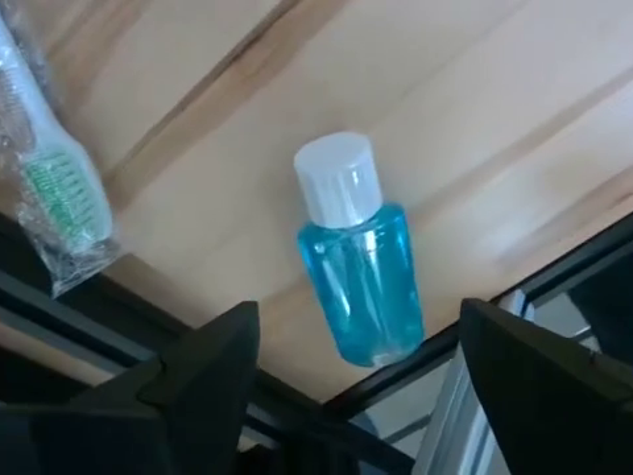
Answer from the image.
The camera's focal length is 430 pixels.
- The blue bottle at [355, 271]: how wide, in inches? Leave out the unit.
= 1.4
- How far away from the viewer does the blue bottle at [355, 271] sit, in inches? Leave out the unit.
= 5.3
